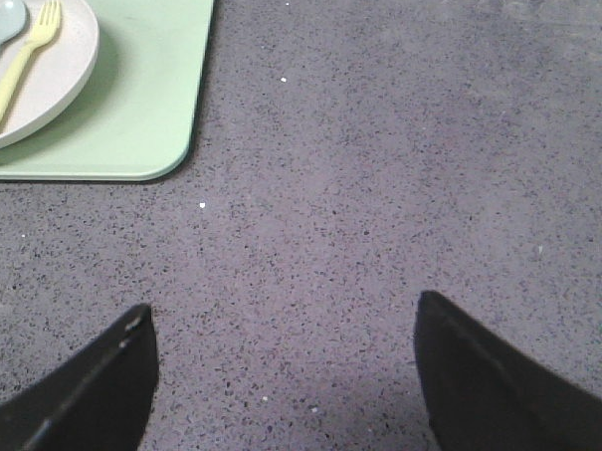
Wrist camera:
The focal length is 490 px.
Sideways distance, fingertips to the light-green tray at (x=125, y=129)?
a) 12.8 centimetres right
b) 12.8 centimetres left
b
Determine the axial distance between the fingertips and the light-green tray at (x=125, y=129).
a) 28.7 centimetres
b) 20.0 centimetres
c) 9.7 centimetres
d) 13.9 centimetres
a
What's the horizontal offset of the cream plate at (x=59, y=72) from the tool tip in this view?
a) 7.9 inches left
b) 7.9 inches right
a
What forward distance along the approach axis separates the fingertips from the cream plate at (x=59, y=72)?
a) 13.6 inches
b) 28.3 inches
a
